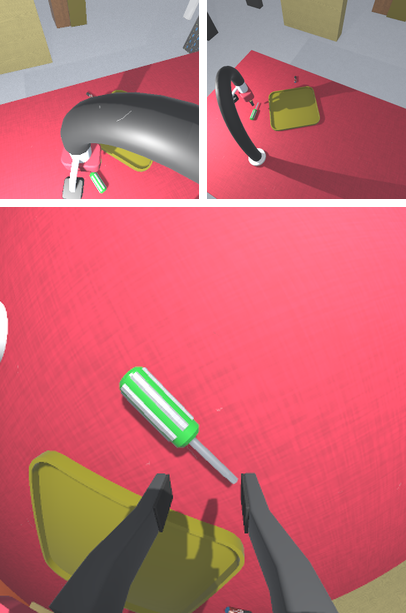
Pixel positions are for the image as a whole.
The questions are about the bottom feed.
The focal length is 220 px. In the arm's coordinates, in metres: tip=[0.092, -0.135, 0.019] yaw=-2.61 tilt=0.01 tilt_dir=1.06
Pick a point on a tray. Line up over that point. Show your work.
Tray: at (92, 516)
Spot straight below the gripper: (212, 434)
Offset right in the picture ≈ -0.149 m
Offset up in the picture ≈ -0.101 m
Picture right, in the arm's axes = (cos(yaw), sin(yaw)) = (cos(-2.61), sin(-2.61)) = (-0.862, -0.507)
Picture up, in the arm's axes = (-sin(yaw), cos(yaw)) = (0.507, -0.862)
Move = offset right * picture right + offset up * picture up = -0.149 * (-0.862, -0.507) + (-0.101) * (0.507, -0.862) = (0.077, 0.163) m
Goal = tip + move = (0.092, -0.135) + (0.077, 0.163) = (0.169, 0.028) m
Distance to move = sqrt(0.077^2 + 0.163^2) = 0.180 m
Lined up before the move (within 0.02 m)? 0.180 >= 0.02, so no
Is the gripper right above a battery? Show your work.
Battery: at (238, 612)
Spot straight below the gripper: (212, 434)
Offset right in the picture ≈ 0.026 m
Offset up in the picture ≈ -0.324 m
Picture right, in the arm's axes = (cos(yaw), sin(yaw)) = (cos(-2.61), sin(-2.61)) = (-0.862, -0.507)
Picture up, in the arm's axes = (-sin(yaw), cos(yaw)) = (0.507, -0.862)
Move = offset right * picture right + offset up * picture up = 0.026 * (-0.862, -0.507) + (-0.324) * (0.507, -0.862) = (-0.187, 0.266) m
Goal = tip + move = (0.092, -0.135) + (-0.187, 0.266) = (-0.095, 0.131) m
Distance to move = sqrt((-0.187)^2 + 0.266^2) = 0.325 m
Lined up (within 0.02 m)? 0.325 >= 0.02, so no
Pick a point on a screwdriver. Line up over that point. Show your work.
Screwdriver: at (166, 413)
Spot straight below the gripper: (212, 434)
Offset right in the picture ≈ -0.030 m
Offset up in the picture ≈ 0.026 m
Picture right, in the arm's axes = (cos(yaw), sin(yaw)) = (cos(-2.61), sin(-2.61)) = (-0.862, -0.507)
Picture up, in the arm's axes = (-sin(yaw), cos(yaw)) = (0.507, -0.862)
Move = offset right * picture right + offset up * picture up = -0.030 * (-0.862, -0.507) + 0.026 * (0.507, -0.862) = (0.039, -0.007) m
Goal = tip + move = (0.092, -0.135) + (0.039, -0.007) = (0.131, -0.142) m
Distance to move = sqrt(0.039^2 + (-0.007)^2) = 0.040 m
Lined up before the move (within 0.02 m)? 0.040 >= 0.02, so no
